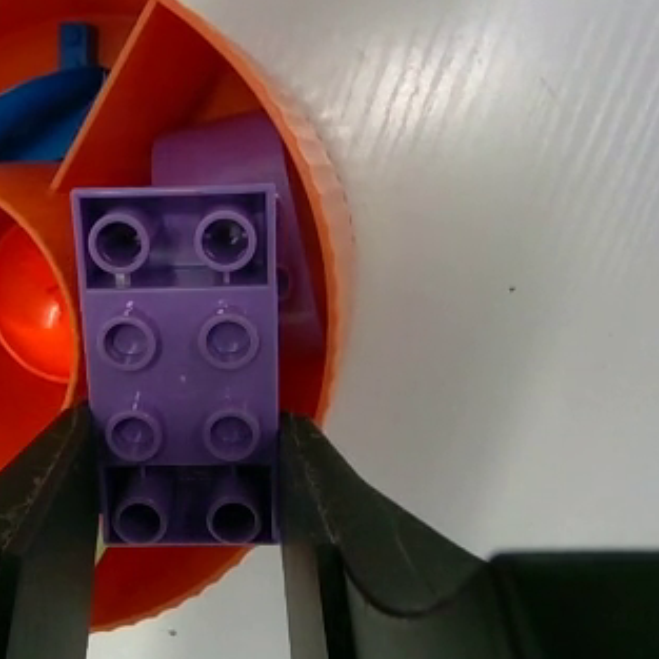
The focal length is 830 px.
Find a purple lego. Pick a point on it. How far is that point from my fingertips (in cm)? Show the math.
Where the fingertips would meet: at (191, 432), depth ≈ 14.9 cm
Purple lego: at (175, 264), depth ≈ 13.2 cm
Ahead = object depth - fingertip depth = 13.2 - 14.9 = -1.7 cm
Right of the fingertips ≈ -0.2 cm
Down from the fingertips ≈ -2.9 cm
Total distance = √(ahead² + right² + down²) = √((-1.7)² + (-0.2)² + (-2.9)²) = 3.4 cm
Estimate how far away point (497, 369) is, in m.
0.244
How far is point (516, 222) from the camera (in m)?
0.235
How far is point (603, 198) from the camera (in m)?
0.228
